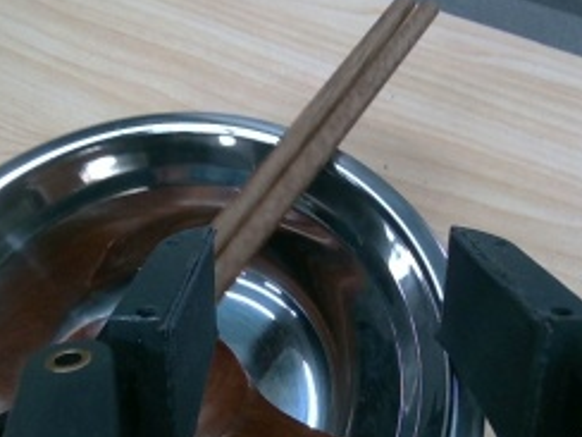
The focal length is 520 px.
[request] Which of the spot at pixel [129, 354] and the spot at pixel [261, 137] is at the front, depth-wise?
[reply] the spot at pixel [129, 354]
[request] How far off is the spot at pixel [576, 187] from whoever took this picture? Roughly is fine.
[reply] approximately 8 in
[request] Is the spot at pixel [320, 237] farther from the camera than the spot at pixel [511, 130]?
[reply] no
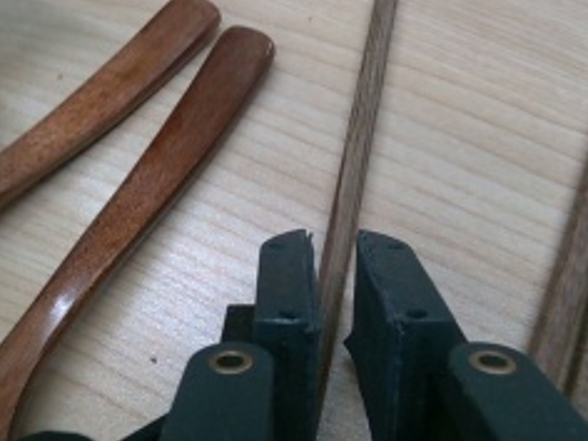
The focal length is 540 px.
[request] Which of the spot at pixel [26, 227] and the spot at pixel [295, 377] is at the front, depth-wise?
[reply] the spot at pixel [295, 377]
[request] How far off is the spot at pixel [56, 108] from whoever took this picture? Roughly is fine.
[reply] approximately 5 in
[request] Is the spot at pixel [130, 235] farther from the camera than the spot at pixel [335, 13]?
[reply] no
